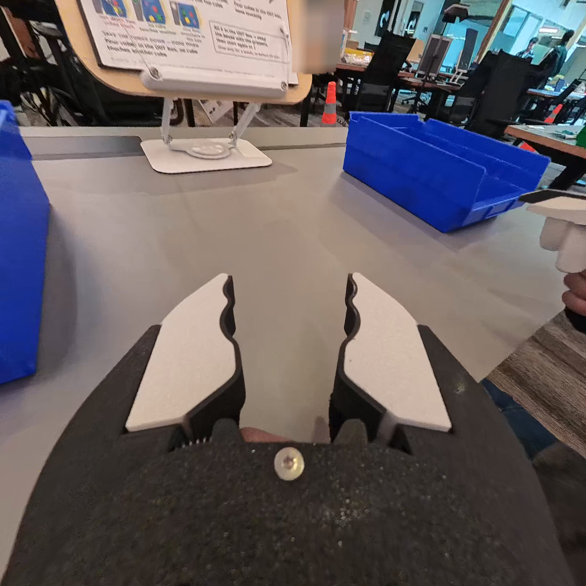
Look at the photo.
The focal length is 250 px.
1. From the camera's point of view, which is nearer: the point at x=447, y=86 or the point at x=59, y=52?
the point at x=59, y=52
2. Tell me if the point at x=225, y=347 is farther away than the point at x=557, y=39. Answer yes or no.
no
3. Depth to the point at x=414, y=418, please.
0.06 metres
